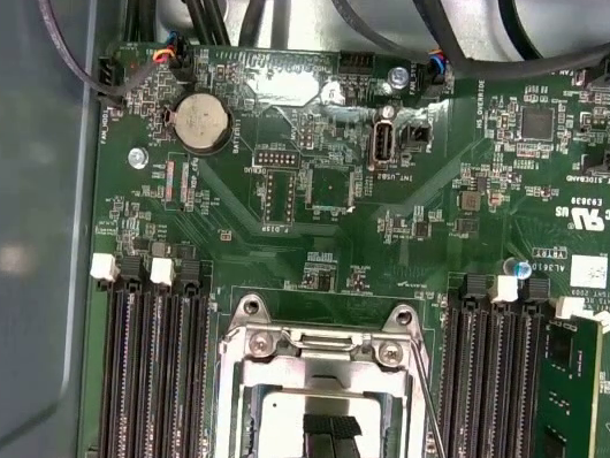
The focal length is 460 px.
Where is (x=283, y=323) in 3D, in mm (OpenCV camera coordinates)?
(-8, 34, 163)

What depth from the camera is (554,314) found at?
0.155 m

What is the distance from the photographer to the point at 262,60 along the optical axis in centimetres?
17.1

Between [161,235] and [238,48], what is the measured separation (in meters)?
0.076

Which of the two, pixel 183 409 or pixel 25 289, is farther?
pixel 183 409

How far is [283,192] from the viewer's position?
169 millimetres

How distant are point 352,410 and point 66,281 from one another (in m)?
0.111

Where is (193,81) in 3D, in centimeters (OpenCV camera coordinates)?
(-4.2, -5.5, 17.0)

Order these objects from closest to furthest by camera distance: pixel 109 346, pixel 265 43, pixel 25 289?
pixel 25 289, pixel 109 346, pixel 265 43

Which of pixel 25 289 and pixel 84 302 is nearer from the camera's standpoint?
pixel 25 289

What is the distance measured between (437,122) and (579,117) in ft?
0.170

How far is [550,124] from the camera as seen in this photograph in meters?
0.168

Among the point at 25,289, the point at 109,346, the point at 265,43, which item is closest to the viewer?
the point at 25,289

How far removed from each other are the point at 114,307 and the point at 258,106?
91 mm

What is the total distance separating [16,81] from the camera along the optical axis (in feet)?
0.417

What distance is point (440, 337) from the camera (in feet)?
0.545

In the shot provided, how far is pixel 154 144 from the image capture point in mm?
170

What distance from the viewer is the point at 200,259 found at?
0.168 metres

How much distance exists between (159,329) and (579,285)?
0.155m

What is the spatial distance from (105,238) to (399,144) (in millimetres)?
115

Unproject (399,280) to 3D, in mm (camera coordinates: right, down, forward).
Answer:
(35, 19, 168)

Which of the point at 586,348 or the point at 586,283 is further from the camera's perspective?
the point at 586,283

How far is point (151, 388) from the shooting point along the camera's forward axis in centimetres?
16.5
